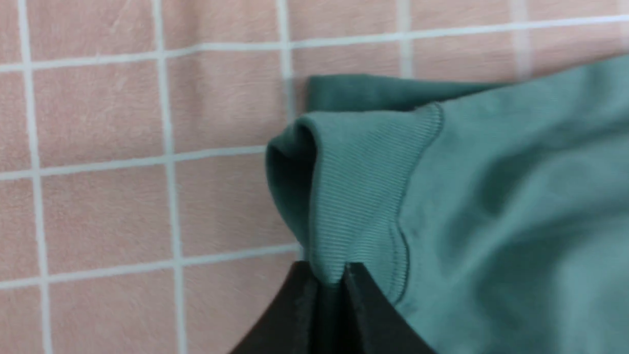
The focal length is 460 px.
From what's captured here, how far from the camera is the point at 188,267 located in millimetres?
168

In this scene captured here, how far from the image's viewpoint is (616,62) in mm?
183

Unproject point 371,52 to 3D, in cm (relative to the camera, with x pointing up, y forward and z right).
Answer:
(4.8, 18.0, 2.2)

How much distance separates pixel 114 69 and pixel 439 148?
0.389ft

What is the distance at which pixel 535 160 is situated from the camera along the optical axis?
0.161 metres

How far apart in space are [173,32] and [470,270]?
0.442 feet

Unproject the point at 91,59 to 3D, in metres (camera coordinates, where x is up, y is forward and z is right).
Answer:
(0.042, 0.167, -0.079)

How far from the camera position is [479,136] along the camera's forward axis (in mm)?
161

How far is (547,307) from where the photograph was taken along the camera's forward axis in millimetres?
157

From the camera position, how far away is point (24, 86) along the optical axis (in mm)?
164

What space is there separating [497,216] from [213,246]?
0.328ft

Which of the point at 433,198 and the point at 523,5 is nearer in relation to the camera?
the point at 433,198

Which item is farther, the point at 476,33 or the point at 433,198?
the point at 476,33

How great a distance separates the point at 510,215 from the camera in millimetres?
156

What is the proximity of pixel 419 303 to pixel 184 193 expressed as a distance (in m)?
0.091

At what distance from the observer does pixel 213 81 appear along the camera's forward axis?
171mm

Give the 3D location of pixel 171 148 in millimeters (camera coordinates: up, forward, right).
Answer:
(10, 169, -52)

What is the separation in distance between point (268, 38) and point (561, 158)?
0.374 ft

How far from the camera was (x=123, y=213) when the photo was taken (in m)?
0.166
